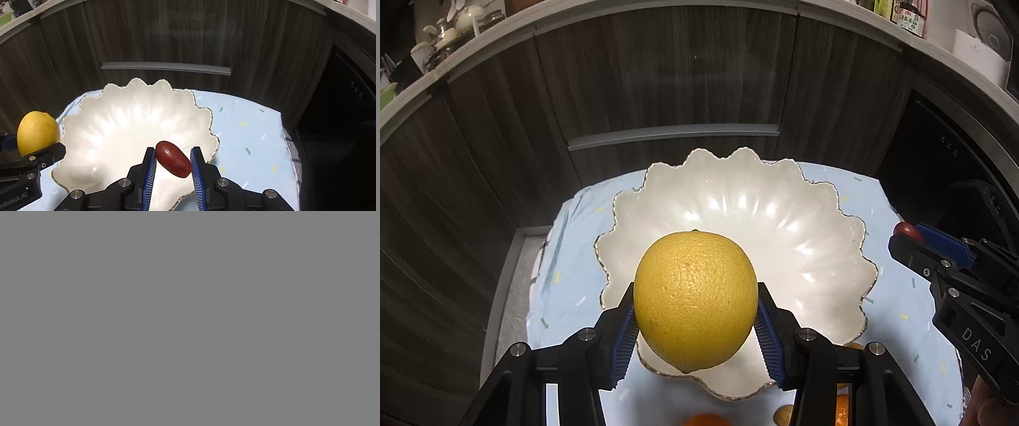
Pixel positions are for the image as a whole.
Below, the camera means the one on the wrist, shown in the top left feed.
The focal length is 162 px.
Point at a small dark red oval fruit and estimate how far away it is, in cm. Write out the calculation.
Position in the image: (173, 163)
Endpoints: (157, 143), (188, 175)
Apparent size = sqrt((188 - 157)**2 + (175 - 143)**2) = 45 px
Actual size ~ 3.3 cm
Depth = focal length * actual size / apparent size = 162 * 3.3 / 45 = 11.9 cm
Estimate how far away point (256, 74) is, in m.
0.582
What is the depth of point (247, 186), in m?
0.227
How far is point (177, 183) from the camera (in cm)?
23.4
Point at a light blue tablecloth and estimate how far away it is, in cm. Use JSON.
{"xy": [249, 138], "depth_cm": 29.7}
